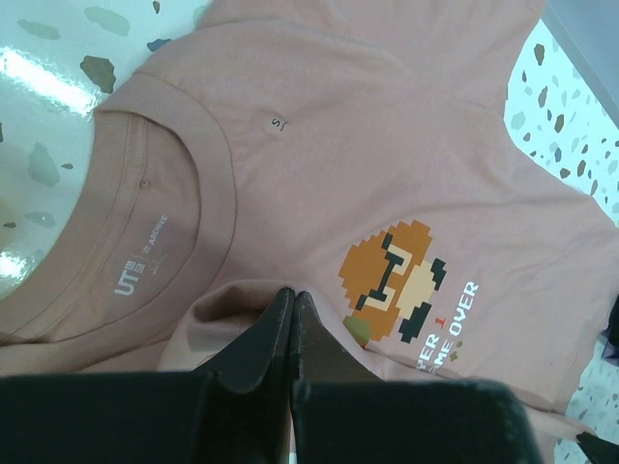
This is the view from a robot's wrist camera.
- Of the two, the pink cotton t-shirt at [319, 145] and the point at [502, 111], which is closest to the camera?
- the pink cotton t-shirt at [319, 145]
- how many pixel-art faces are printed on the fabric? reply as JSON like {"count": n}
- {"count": 1}
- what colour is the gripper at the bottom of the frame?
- The gripper is black.
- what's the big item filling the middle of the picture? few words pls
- a t-shirt with a printed graphic
